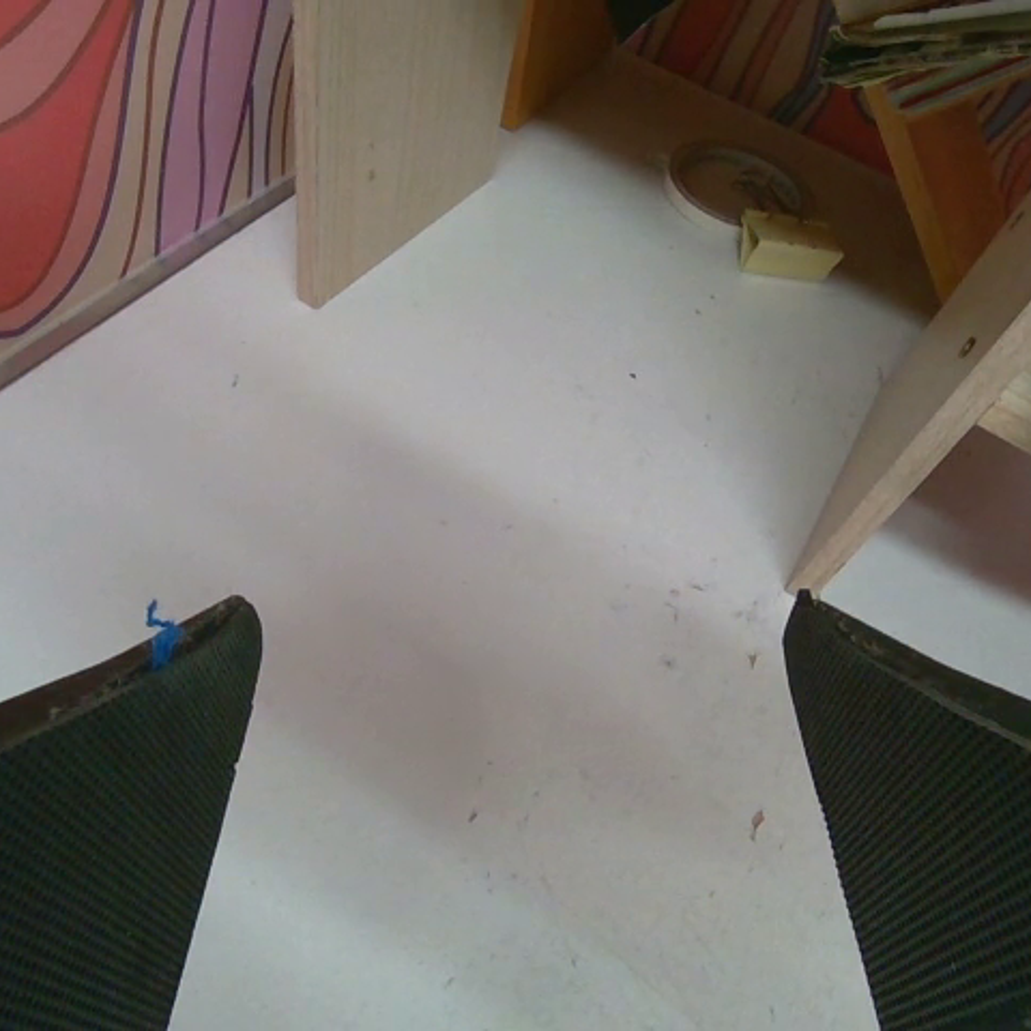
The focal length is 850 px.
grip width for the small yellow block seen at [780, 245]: 3.2 centimeters
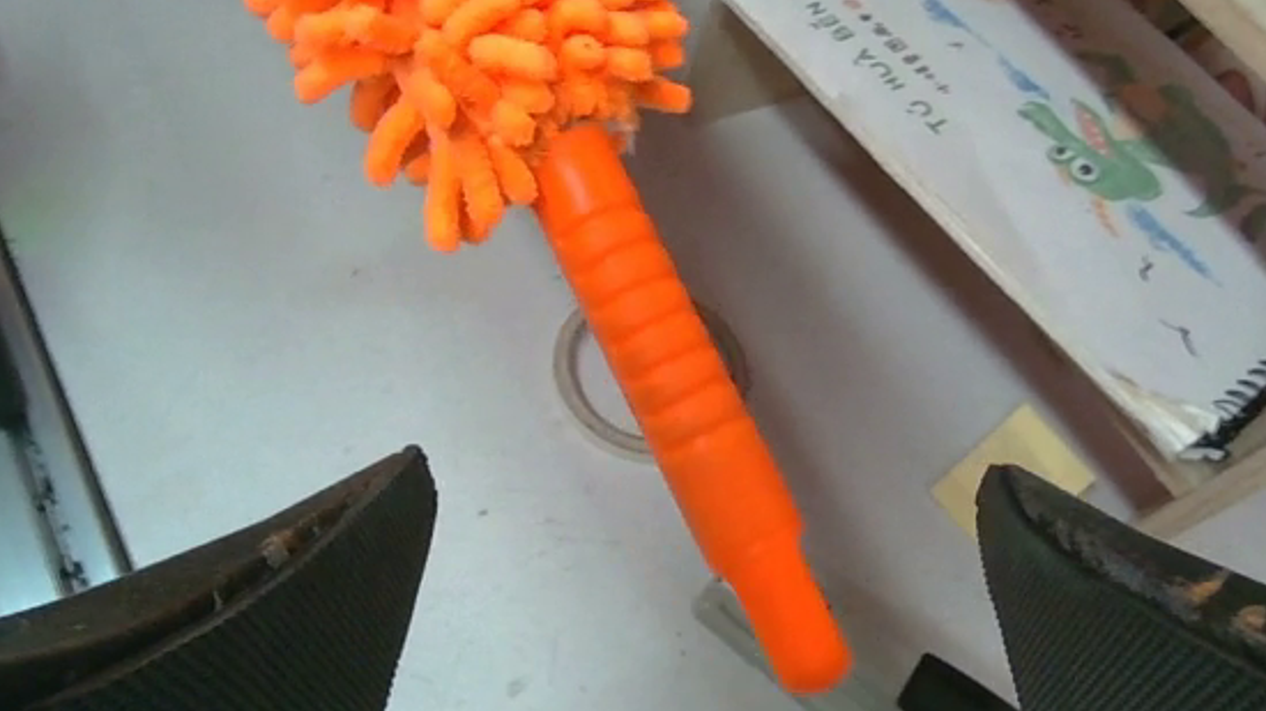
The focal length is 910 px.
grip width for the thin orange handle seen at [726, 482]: 2.3 centimeters
